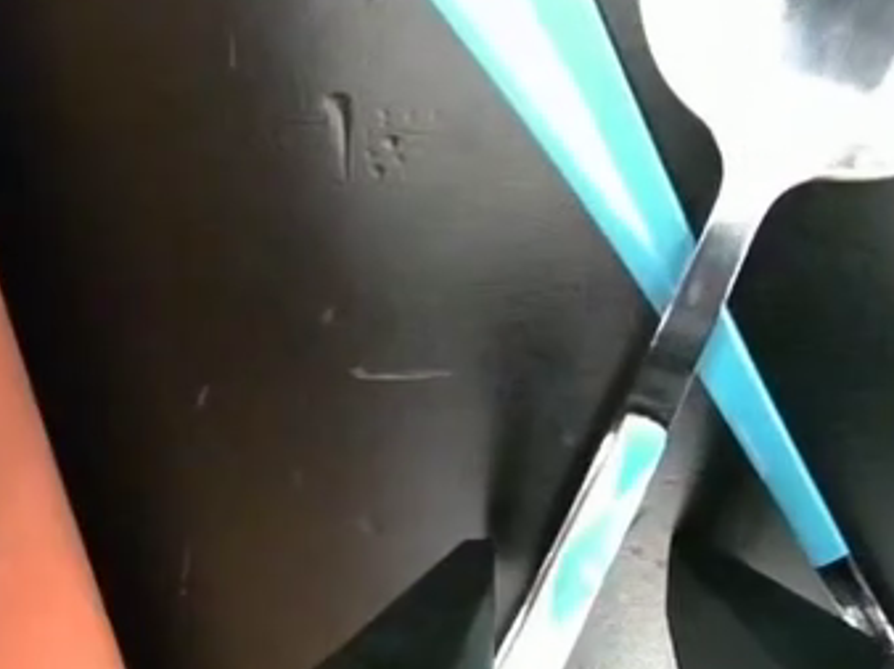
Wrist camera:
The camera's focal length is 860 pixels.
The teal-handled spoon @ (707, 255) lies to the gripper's right.
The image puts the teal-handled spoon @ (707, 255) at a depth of 9.5 cm.
